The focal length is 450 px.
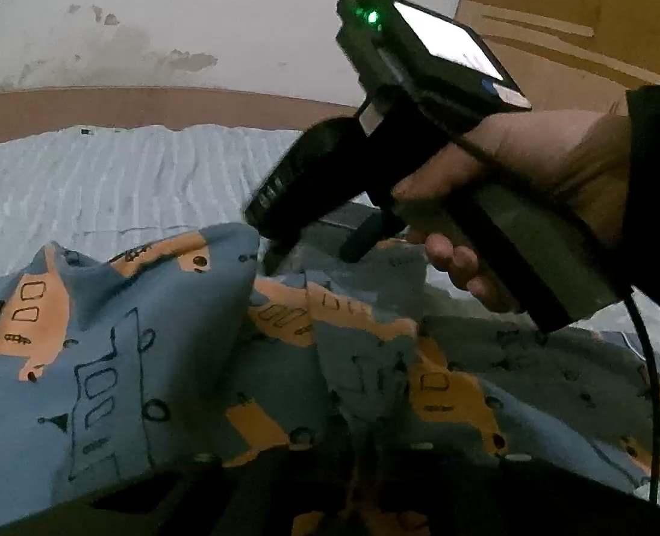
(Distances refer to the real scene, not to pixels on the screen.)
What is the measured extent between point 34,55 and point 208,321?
1384 millimetres

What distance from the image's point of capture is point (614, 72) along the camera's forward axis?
0.801 metres

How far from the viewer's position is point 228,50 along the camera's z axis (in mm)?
1237

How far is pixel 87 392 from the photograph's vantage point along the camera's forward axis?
0.512 ft

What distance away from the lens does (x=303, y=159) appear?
21.2cm

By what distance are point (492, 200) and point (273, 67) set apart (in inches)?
52.00

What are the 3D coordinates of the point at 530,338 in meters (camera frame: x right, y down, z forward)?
(0.134, 0.045, 0.276)

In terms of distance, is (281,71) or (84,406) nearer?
(84,406)

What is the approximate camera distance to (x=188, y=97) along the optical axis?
1090 millimetres

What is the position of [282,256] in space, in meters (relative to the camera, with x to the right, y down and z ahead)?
(-0.028, -0.007, 0.261)

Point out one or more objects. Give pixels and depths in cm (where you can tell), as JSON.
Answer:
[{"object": "pale blue bedsheet", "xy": [55, 185], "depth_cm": 37.2}, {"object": "black cable", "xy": [651, 384]}]

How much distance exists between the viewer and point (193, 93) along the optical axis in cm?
114.1

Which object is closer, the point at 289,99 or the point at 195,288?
the point at 195,288

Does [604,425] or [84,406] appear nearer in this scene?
[84,406]

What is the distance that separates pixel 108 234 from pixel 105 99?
852mm

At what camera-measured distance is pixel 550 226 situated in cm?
15.2

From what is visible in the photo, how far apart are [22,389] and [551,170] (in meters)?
0.230

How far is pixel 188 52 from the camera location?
1201 millimetres
